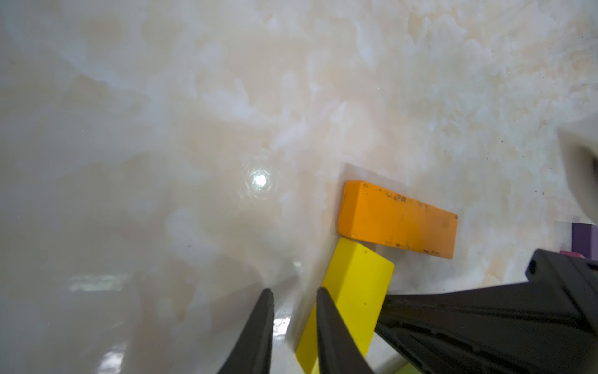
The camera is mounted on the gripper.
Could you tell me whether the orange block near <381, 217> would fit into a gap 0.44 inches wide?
nope

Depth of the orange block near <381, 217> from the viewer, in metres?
around 0.111 metres

